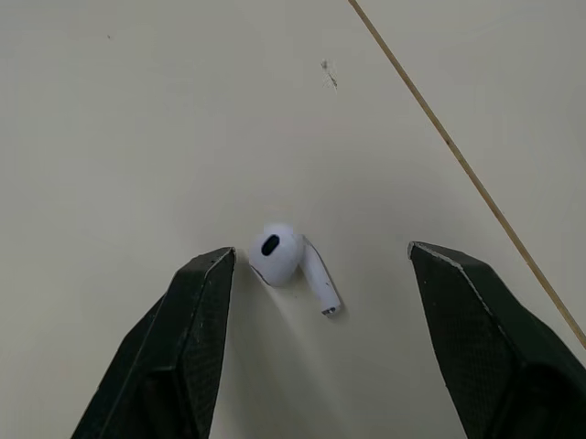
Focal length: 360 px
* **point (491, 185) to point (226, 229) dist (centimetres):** 9
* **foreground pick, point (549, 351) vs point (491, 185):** point (549, 351)
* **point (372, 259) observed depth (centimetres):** 11
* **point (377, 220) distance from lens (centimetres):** 11
